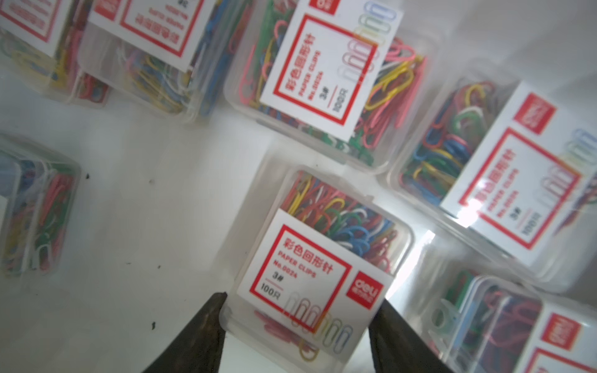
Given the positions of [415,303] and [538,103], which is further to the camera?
[415,303]

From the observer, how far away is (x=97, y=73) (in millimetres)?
85

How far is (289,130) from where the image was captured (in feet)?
0.26

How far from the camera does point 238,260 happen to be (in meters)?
0.11

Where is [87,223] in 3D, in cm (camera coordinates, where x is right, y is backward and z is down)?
(-11.8, -11.8, 2.0)

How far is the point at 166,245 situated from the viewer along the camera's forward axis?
113 mm

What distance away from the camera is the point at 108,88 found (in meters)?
0.11

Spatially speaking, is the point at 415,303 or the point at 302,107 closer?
the point at 302,107

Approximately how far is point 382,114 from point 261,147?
0.184 feet

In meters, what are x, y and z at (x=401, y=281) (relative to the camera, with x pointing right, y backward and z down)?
(0.051, -0.101, 0.043)

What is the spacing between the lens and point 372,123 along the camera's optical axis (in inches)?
2.98

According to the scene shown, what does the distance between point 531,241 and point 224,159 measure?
126mm

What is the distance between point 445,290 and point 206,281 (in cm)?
11.9

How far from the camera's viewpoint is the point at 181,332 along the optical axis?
0.07m

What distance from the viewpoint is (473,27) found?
0.304 feet

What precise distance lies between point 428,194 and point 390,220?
0.02 m

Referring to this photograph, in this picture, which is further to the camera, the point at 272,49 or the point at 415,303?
the point at 415,303
